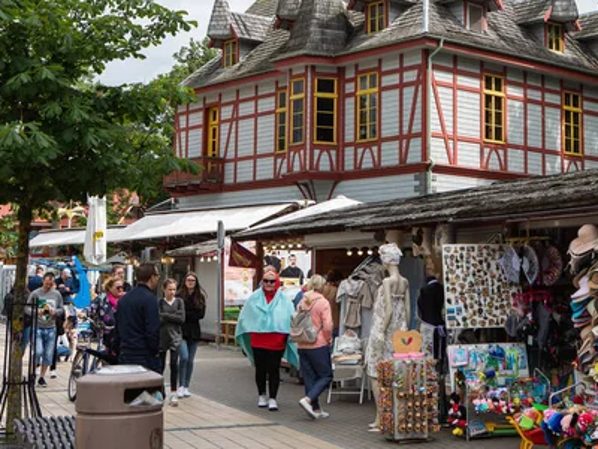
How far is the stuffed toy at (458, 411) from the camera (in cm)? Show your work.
Edges: (454, 393), (452, 429)
Real span ≈ 40.0 cm
Apparent span = √((454 - 452)² + (429 - 393)²) = 36 px
Focal length ≈ 1060 px
Depth = focal length × real span / apparent span = 1060 × 40.0 / 36 = 1177.8 cm
